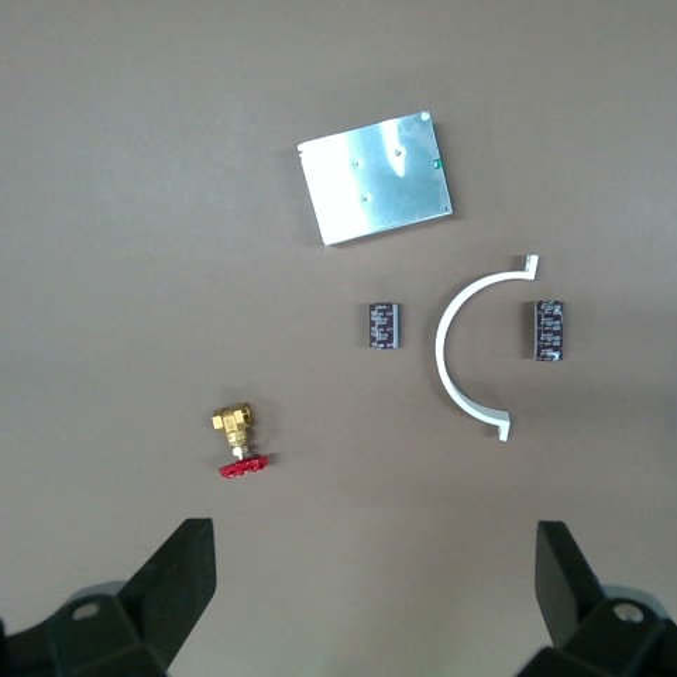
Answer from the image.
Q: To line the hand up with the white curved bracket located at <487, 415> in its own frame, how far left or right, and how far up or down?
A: You'd move 9.3 centimeters to the right and 5.0 centimeters down.
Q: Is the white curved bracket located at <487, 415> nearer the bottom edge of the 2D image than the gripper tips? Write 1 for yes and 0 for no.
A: 0.
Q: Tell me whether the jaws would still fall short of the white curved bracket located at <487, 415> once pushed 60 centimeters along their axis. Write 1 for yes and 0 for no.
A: 0
